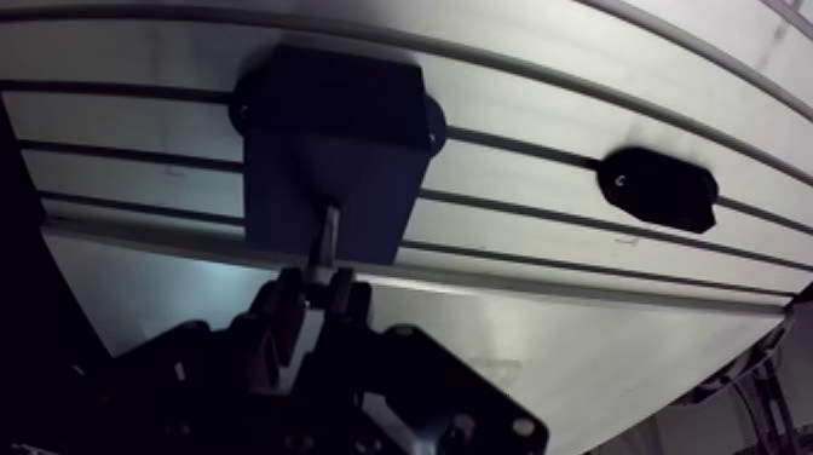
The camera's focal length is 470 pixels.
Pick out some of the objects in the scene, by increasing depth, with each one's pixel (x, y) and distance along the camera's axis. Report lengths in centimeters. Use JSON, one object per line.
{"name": "dark blue box", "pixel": [352, 132], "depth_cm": 17.7}
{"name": "black plastic part", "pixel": [650, 185], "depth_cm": 26.3}

